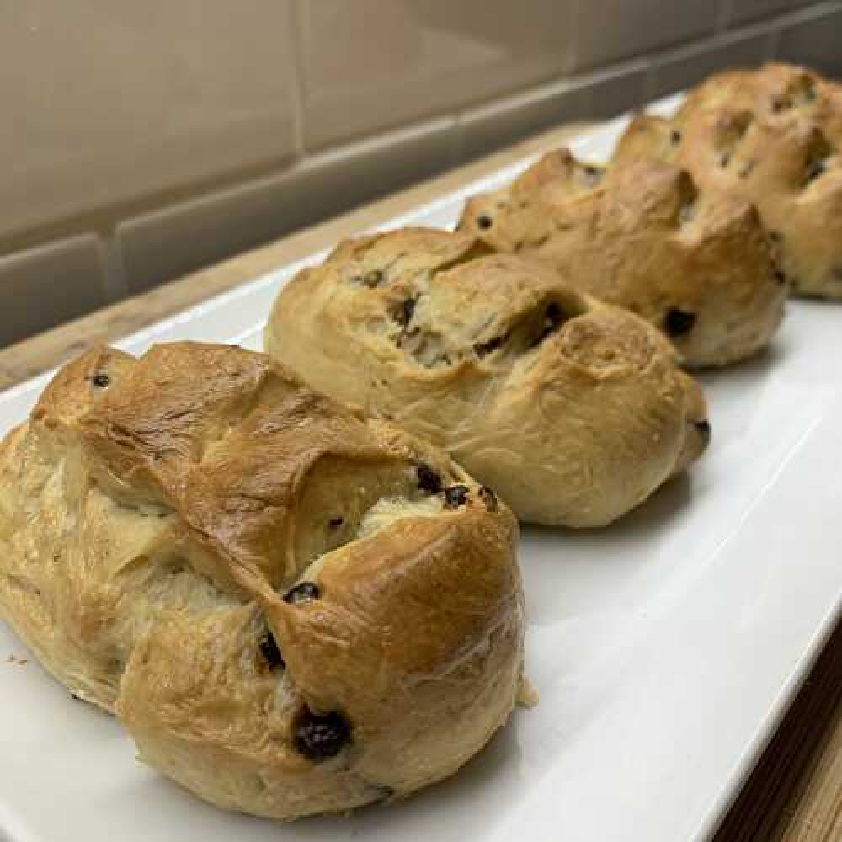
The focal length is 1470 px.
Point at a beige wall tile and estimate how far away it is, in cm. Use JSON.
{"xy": [277, 204], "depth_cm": 50.7}
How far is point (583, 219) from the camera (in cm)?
42.2
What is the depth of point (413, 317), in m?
0.374
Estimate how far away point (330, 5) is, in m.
0.486
